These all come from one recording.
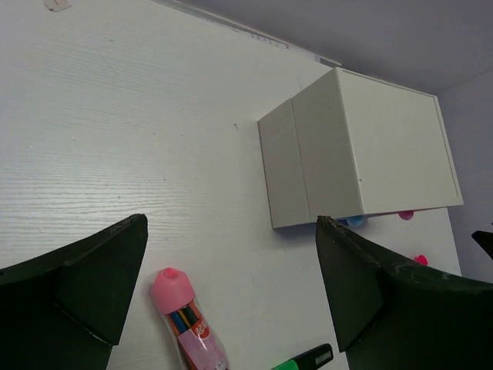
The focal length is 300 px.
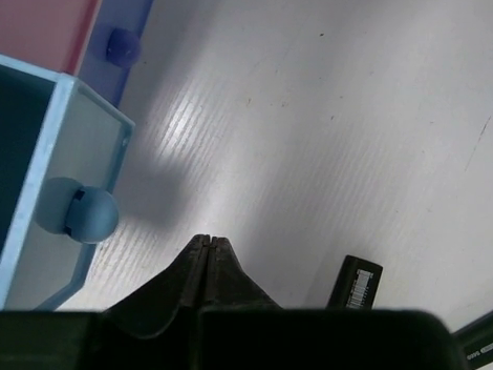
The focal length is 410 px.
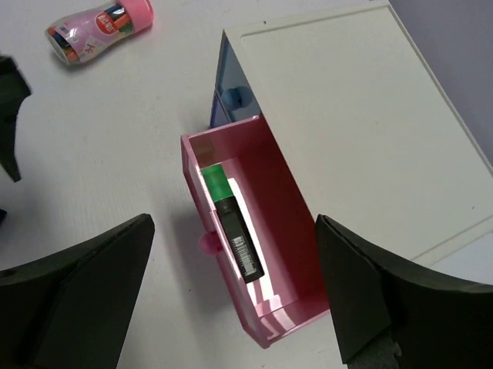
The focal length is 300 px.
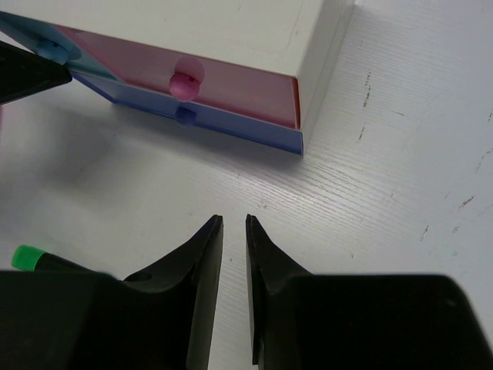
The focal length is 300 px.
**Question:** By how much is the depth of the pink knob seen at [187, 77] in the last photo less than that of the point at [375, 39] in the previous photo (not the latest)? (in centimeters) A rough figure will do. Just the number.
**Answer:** 8

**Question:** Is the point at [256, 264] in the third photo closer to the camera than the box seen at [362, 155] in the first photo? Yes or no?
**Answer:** Yes.

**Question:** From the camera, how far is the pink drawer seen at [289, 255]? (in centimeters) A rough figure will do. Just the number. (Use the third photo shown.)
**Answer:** 27

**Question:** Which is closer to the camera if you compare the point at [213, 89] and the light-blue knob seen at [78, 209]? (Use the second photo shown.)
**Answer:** light-blue knob seen at [78, 209]

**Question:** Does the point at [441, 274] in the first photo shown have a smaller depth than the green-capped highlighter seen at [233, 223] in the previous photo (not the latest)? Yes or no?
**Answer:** Yes.

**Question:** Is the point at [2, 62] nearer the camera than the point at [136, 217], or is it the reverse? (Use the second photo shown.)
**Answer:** point at [2, 62]

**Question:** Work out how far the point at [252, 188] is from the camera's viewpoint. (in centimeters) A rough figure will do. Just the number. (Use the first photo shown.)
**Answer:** 45

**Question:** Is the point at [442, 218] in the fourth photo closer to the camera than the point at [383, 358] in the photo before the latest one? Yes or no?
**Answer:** No.

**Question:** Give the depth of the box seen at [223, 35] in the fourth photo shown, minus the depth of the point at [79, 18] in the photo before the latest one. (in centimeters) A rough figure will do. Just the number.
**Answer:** -20

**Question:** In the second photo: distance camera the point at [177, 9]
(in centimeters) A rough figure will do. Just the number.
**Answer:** 25

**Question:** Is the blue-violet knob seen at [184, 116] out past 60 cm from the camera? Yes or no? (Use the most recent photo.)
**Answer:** No.

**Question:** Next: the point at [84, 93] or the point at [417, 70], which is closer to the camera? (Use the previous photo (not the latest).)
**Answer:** point at [417, 70]

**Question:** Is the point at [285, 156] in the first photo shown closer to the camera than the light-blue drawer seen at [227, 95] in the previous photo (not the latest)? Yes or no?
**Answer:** No.

